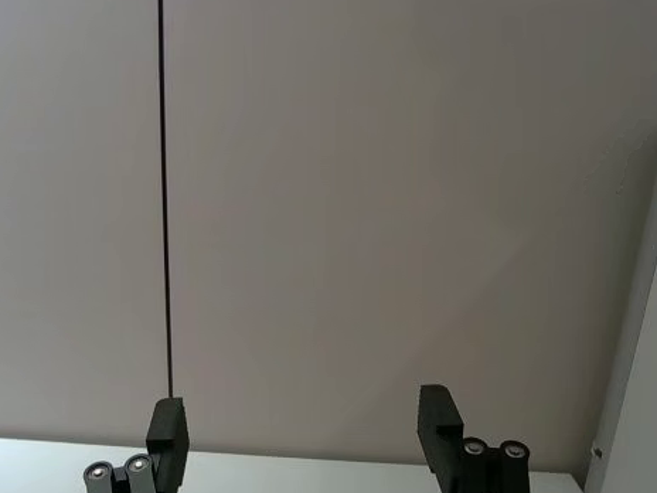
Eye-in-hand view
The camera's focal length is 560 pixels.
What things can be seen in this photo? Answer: Two black gripper fingers, a plain greyish surface with a thin dark line down it, a white surface along the bottom, and a pale panel at the right.
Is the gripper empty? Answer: Yes, it is empty.
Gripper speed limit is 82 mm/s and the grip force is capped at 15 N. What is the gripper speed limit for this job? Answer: 82 mm/s.
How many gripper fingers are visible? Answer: Two.
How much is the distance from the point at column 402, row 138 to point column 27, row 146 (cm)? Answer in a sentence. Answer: That's roughly 34.3 centimetres.
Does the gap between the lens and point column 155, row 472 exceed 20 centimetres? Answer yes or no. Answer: No.
